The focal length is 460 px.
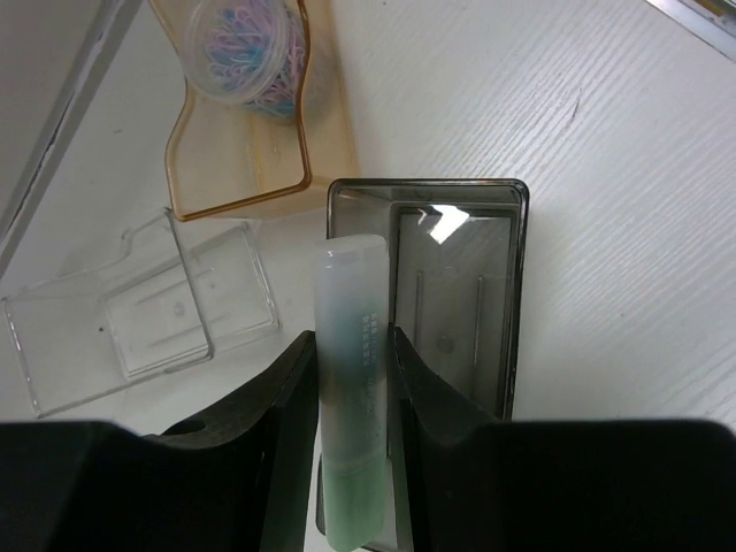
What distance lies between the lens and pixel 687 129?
19.5 cm

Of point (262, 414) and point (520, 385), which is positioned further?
point (520, 385)

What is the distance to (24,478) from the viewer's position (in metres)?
0.03

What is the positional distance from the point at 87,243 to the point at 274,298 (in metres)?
0.17

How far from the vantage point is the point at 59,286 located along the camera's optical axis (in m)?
0.36

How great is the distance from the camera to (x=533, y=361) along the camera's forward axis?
227 millimetres

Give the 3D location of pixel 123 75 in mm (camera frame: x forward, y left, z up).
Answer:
(318, 174, 144)

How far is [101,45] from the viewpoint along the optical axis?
341 mm

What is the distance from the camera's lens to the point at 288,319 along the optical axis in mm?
280

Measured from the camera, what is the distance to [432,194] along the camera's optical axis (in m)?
0.20

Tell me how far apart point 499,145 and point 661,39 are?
0.08m

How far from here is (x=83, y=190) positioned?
1.123ft

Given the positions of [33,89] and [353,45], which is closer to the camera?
[353,45]

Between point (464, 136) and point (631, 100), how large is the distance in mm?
76

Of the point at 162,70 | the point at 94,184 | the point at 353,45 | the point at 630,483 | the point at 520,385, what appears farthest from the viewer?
the point at 94,184

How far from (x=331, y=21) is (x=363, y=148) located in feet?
0.24

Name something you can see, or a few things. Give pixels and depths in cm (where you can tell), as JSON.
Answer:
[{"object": "tan-orange box", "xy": [247, 173], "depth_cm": 28.1}, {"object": "clear box", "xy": [139, 312]}, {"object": "smoky dark grey box", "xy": [460, 299], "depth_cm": 23.8}]

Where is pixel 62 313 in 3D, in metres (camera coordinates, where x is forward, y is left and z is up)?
(0.362, 0.248, -0.027)
